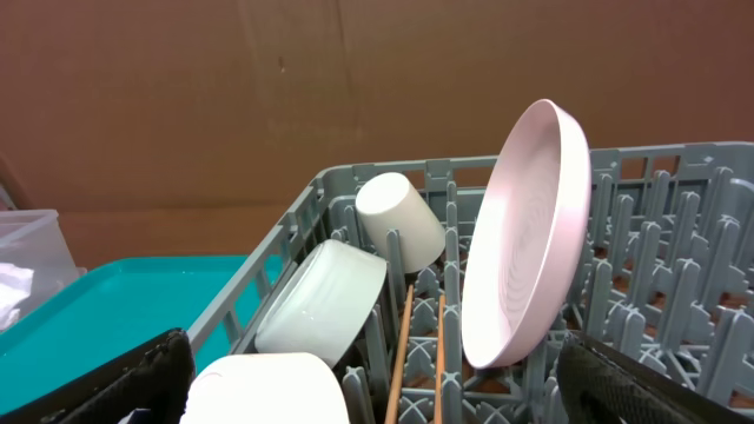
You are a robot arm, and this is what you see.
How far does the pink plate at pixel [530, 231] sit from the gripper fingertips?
0.215 m
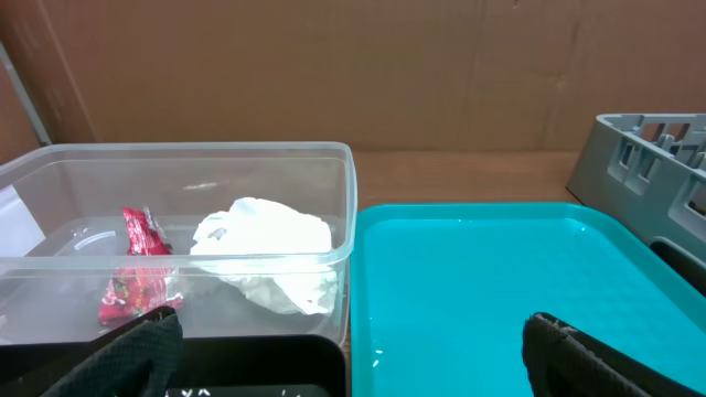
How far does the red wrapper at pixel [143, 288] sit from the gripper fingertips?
0.267 m
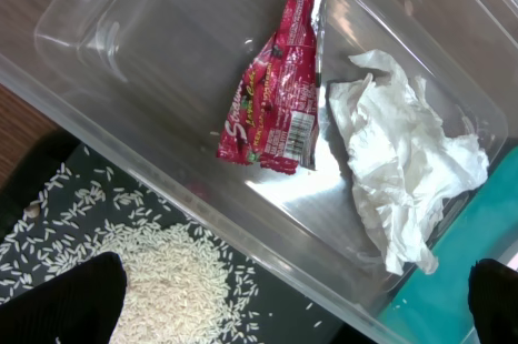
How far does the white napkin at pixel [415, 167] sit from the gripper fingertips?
0.181 m
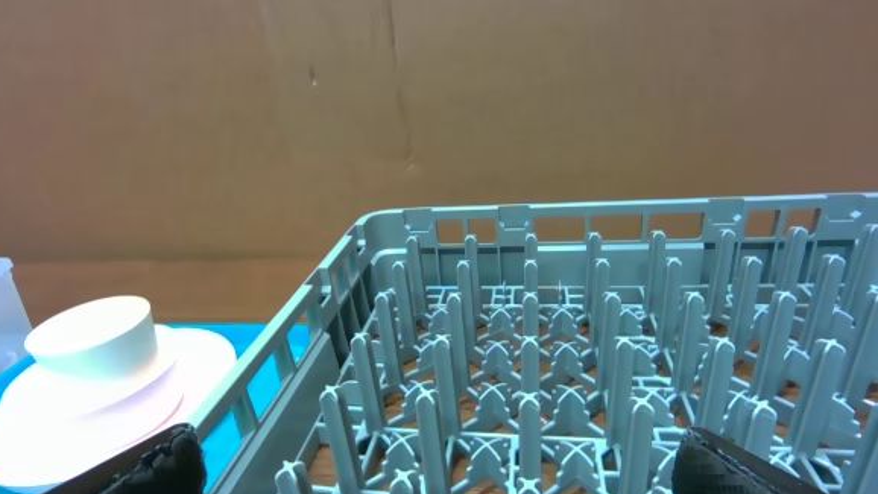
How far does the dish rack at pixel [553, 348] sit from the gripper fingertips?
0.336 m
